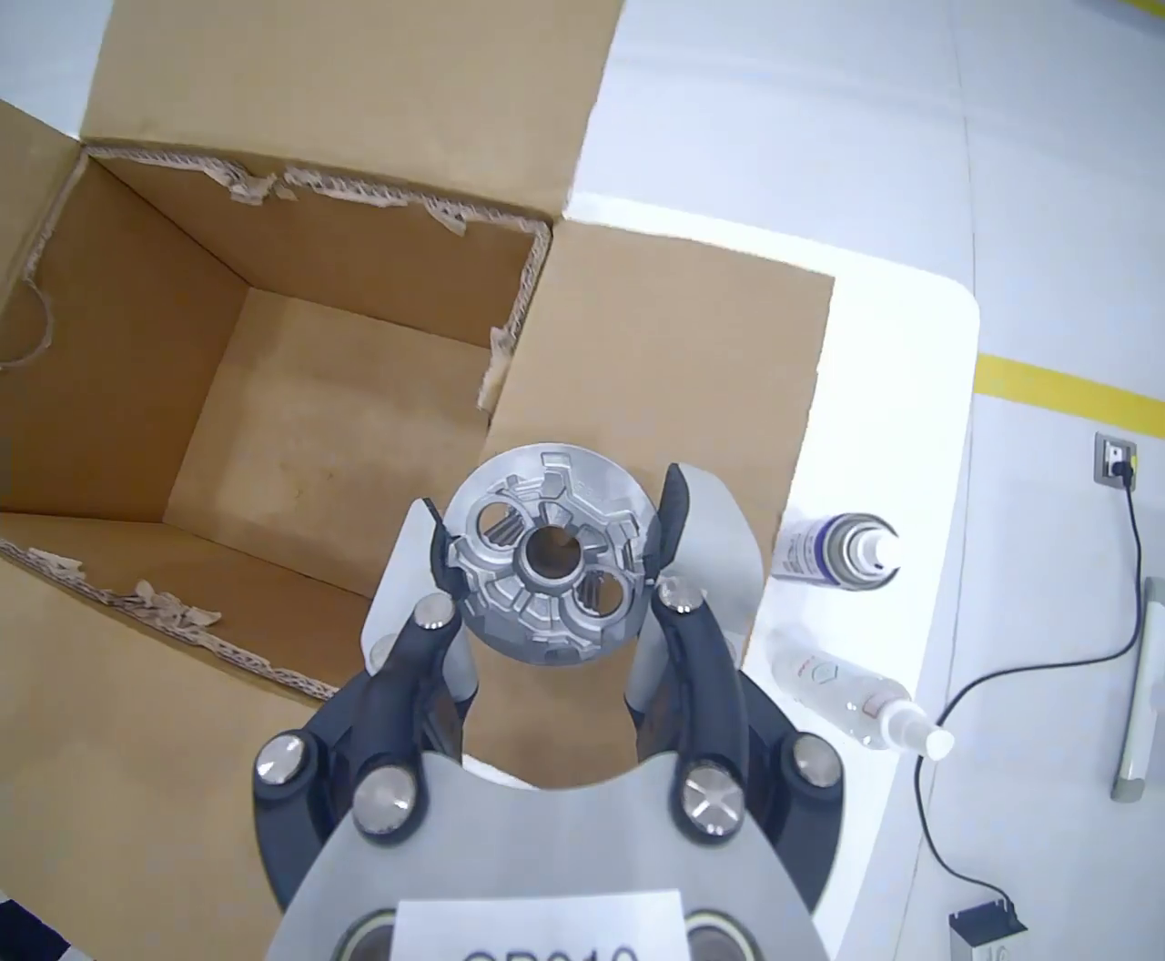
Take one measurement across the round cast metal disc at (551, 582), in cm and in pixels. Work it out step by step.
True size ≈ 5.6 cm
Endpoints: (551, 444), (551, 664)
Size in the image = 664 - 444 = 220 px
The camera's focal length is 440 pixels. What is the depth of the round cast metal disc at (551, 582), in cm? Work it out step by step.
Distance = focal length * true size / size in the image = 440 * 5.6 / 220 = 11.2 cm
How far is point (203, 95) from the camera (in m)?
0.210
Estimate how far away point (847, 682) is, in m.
0.232
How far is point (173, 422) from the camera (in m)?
0.361
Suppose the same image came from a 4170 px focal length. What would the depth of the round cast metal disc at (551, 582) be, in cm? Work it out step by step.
Distance = focal length * true size / size in the image = 4170 * 5.6 / 220 = 106.1 cm
